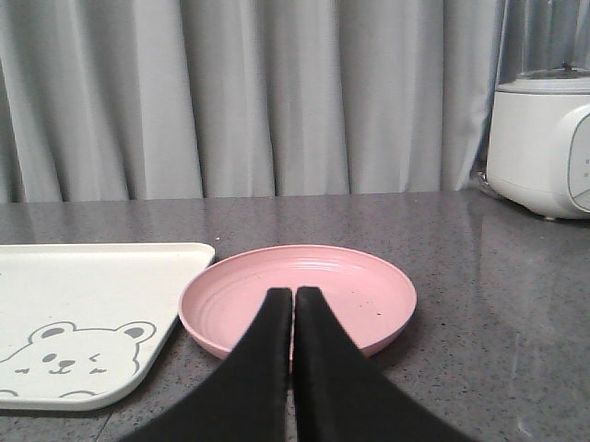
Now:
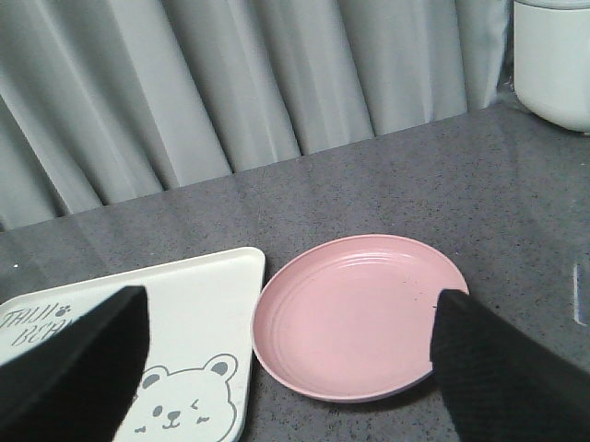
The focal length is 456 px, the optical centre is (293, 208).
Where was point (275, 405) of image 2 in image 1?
[184, 371]
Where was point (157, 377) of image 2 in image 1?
[61, 330]
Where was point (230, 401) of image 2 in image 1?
[135, 359]
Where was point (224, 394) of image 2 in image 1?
[131, 353]
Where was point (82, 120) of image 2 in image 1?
[72, 111]
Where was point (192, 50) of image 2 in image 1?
[197, 71]
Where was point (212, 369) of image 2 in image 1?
[125, 332]
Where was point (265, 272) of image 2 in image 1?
[210, 263]
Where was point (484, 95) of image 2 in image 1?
[457, 179]
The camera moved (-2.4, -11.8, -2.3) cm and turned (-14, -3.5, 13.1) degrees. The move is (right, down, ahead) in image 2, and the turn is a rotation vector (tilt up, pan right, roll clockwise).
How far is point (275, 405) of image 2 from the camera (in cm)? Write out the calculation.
In image 1: (184, 371)
Lens distortion: small
Corrected for the turn = (184, 371) rotated by (14, 3.5, -13.1) degrees = (243, 269)
Shift in y = 269 - 405 = -136 px
Pixels from centre = 269 - 208 = 61 px
Depth = (focal length * move down - pixels from centre * move ahead) / shift = (456 * (-11.8) - 61 * (-2.3)) / (-136) = (-5380.8 - (-140.3)) / (-136) = -5240.5 / (-136) = 38.5 cm
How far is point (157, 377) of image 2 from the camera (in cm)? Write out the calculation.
In image 1: (61, 330)
Lens distortion: small
Corrected for the turn = (61, 330) rotated by (14, 3.5, -13.1) degrees = (123, 257)
Shift in y = 257 - 377 = -120 px
Pixels from centre = 257 - 208 = 49 px
Depth = (focal length * move down - pixels from centre * move ahead) / shift = (456 * (-11.8) - 49 * (-2.3)) / (-120) = (-5380.8 - (-112.7)) / (-120) = -5268.1 / (-120) = 43.9 cm
